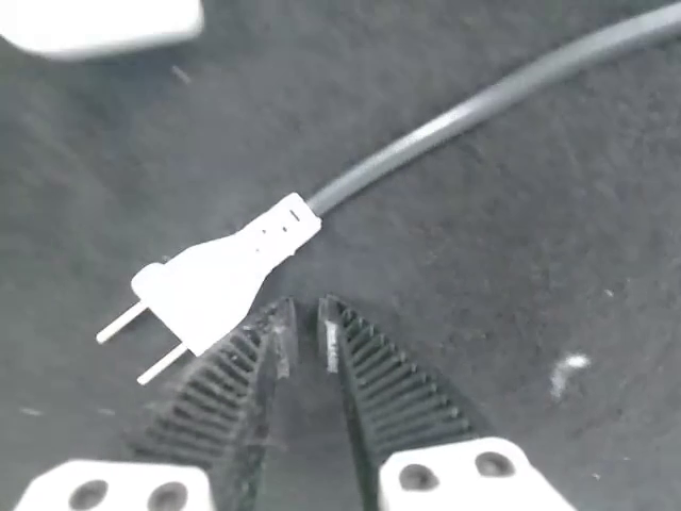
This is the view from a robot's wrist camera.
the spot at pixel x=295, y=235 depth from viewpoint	111 millimetres
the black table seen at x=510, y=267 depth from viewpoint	127 millimetres
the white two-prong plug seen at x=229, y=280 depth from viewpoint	112 millimetres
